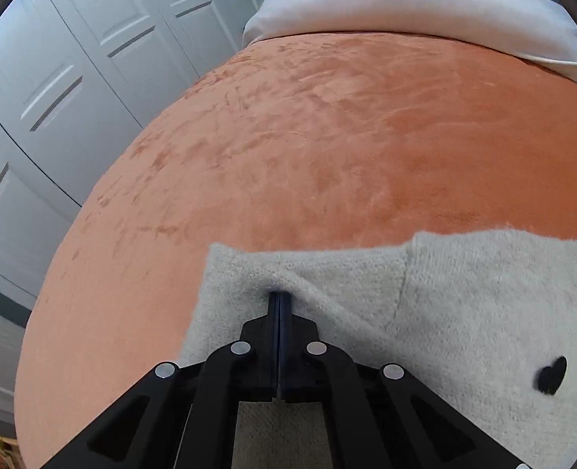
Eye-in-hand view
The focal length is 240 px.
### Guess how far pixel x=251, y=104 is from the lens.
About 10.4 inches.

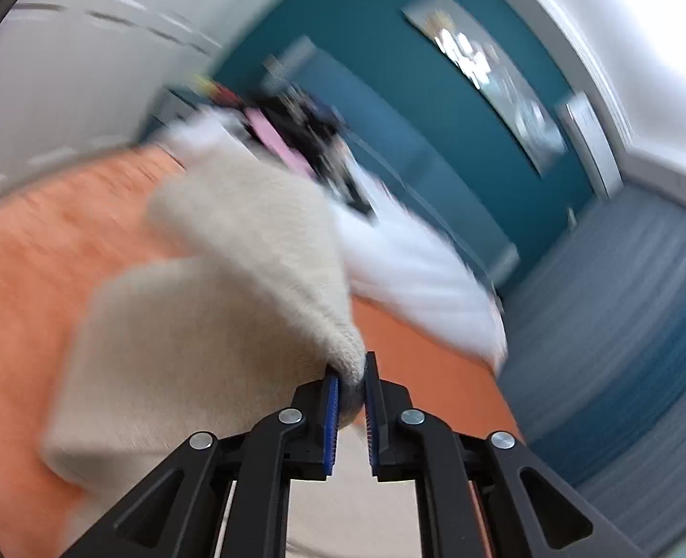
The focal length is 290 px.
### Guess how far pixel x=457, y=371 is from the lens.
About 40.9 inches.

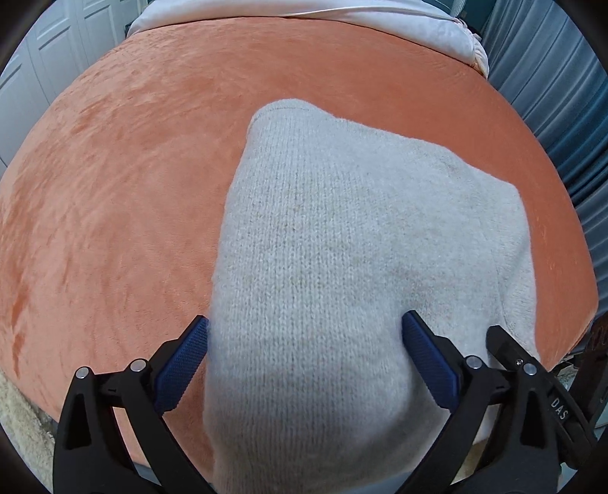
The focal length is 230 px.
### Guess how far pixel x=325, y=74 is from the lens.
About 11.9 inches.

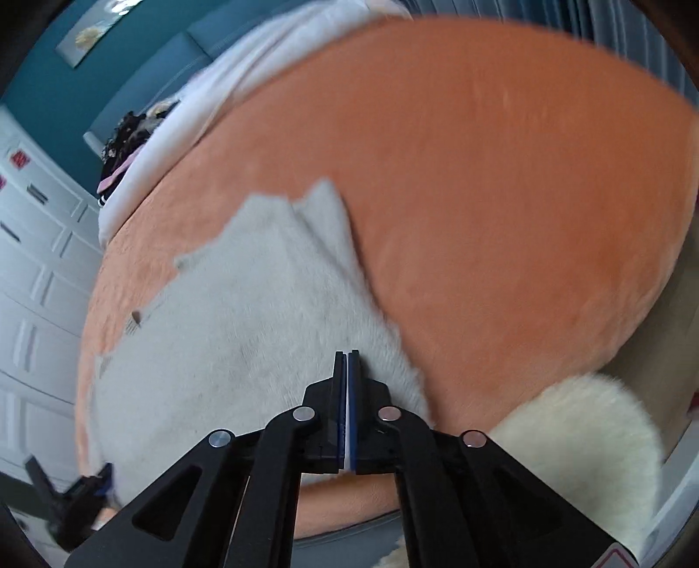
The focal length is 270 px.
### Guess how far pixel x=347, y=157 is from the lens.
About 10.1 inches.

